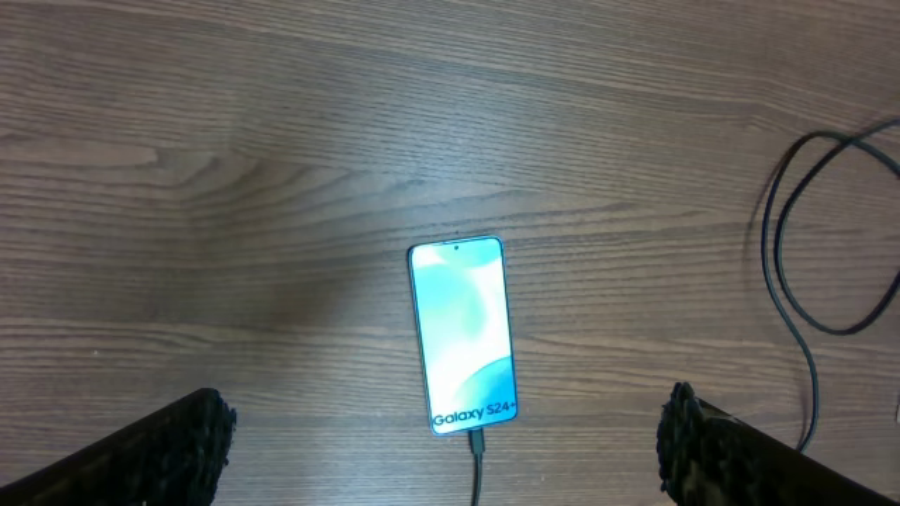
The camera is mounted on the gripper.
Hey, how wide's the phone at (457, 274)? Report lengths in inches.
3 inches
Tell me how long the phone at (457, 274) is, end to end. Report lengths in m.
0.16 metres
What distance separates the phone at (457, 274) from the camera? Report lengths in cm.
36 centimetres
